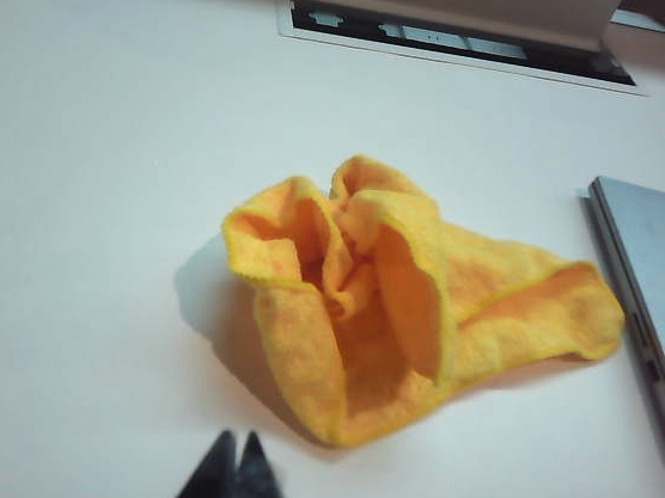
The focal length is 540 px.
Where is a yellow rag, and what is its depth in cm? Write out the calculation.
Pixel: (390, 306)
Edges: (381, 163), (461, 388)
Size in the image = √((461 − 381)² + (388 − 163)²) = 239 px
True size ≈ 13.1 cm
Distance from the camera = focal length × true size ÷ size in the image = 540 × 13.1 ÷ 239 = 29.6 cm
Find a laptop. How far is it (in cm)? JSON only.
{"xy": [629, 210], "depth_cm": 40.3}
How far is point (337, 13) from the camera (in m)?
0.548
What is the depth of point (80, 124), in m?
0.366
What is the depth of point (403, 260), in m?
0.253
